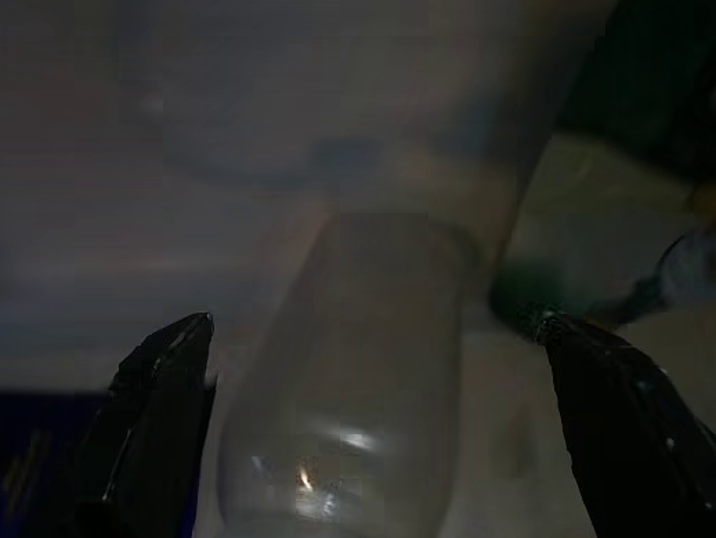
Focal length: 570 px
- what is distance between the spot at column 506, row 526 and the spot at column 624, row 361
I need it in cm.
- 9.5 centimetres.
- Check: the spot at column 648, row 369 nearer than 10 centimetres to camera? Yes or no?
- Yes.
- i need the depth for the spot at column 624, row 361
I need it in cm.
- 8.4 centimetres.
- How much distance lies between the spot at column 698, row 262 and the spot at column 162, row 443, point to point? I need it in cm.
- 13.9 centimetres.
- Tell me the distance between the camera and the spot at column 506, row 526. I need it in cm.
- 15.9 centimetres.
